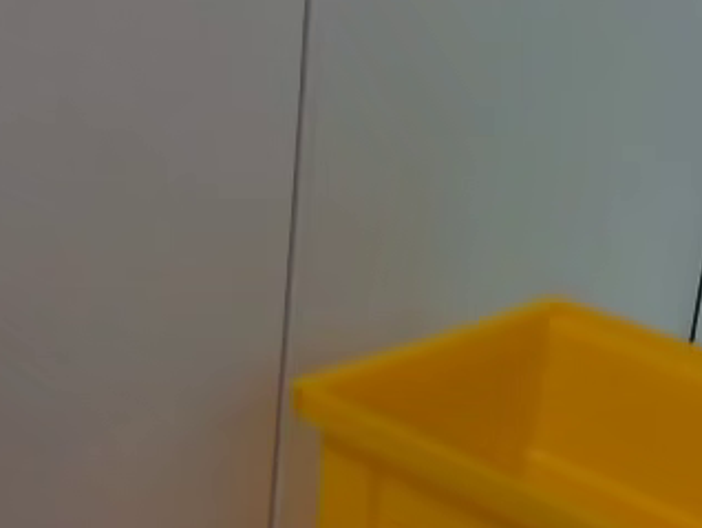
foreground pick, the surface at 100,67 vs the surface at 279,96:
surface at 100,67
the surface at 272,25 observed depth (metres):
0.413
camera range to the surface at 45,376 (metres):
0.374
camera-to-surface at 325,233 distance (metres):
0.463
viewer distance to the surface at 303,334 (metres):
0.467
